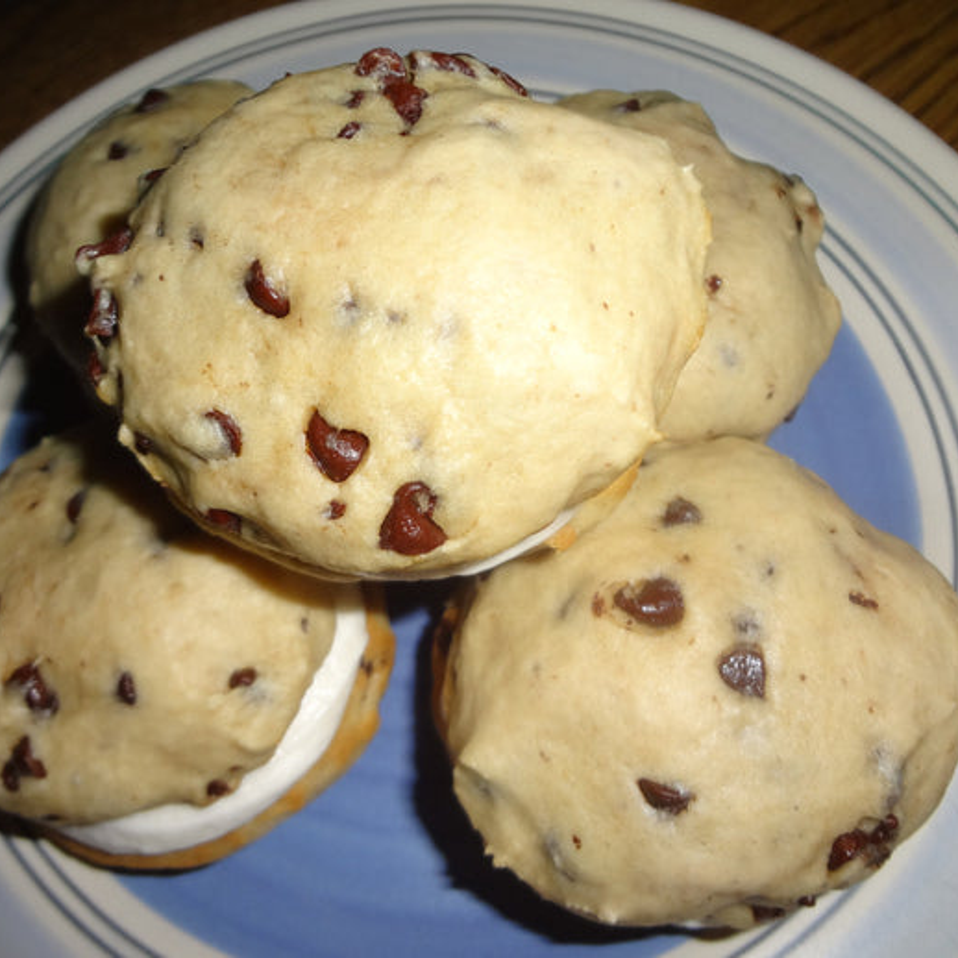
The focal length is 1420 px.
How wide is the chocolate chip whoopie pie at pixel (398,315), for grasping purposes?
approx. 6.9 cm
How far away does the buttercream filling at pixel (263,777) sit from the point where this was shot?
approx. 20.4 cm
what depth is the chocolate chip whoopie pie at pixel (398,315) at
approx. 15.3 cm
